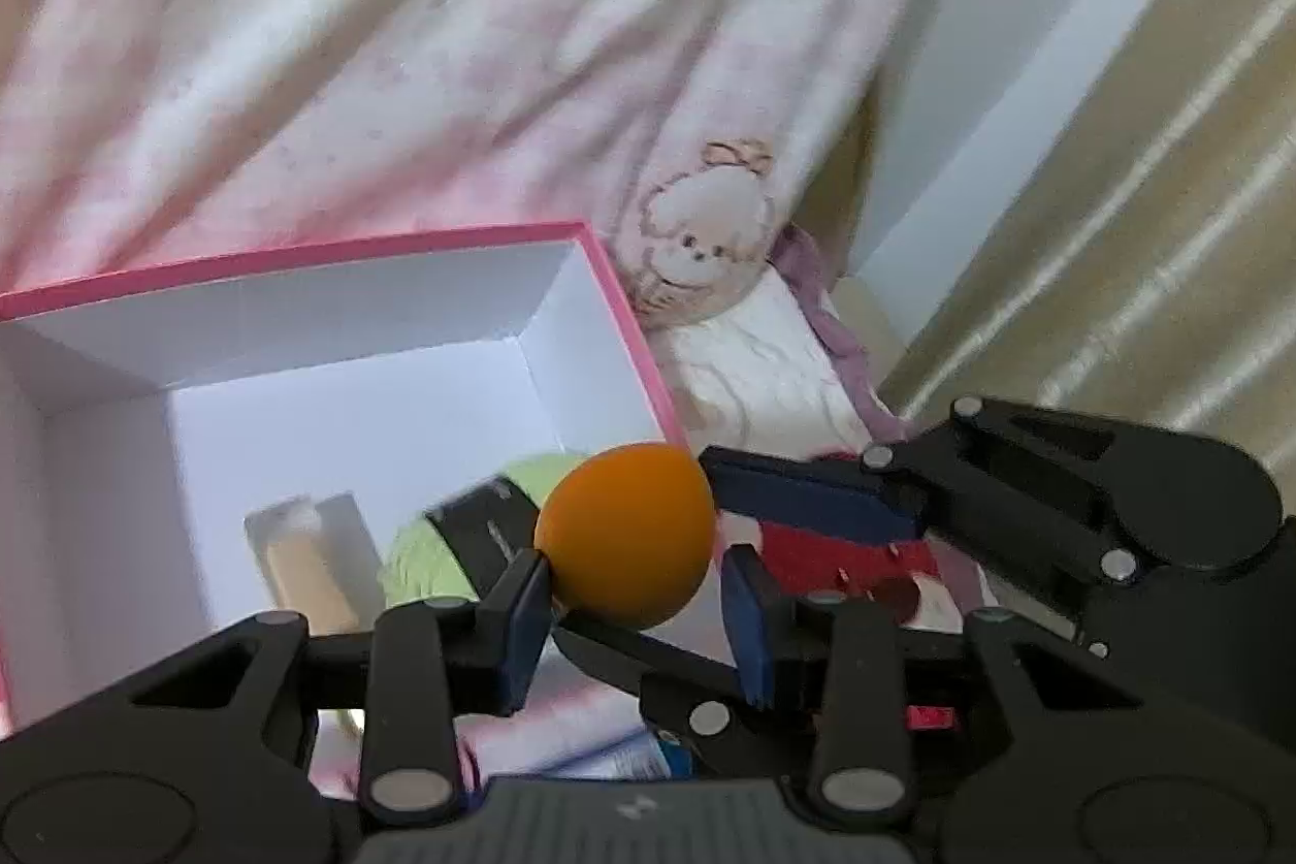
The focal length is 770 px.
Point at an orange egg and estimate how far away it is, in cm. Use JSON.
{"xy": [626, 531], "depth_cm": 15.2}
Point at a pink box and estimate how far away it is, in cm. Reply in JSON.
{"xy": [139, 409], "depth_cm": 33.0}
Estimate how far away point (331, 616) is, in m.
0.30
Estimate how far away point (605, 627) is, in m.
0.15
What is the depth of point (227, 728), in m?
0.06
